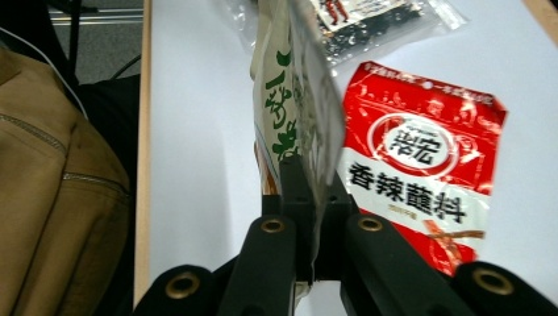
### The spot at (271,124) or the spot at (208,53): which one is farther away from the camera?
The spot at (208,53)

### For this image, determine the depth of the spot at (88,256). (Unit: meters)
0.260 meters

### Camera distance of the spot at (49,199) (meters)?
0.222 meters

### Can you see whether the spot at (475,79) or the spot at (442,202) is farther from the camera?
The spot at (475,79)

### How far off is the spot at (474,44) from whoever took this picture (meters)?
0.360 meters

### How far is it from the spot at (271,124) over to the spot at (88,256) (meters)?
0.238 meters

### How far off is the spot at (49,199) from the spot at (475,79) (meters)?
0.446 meters

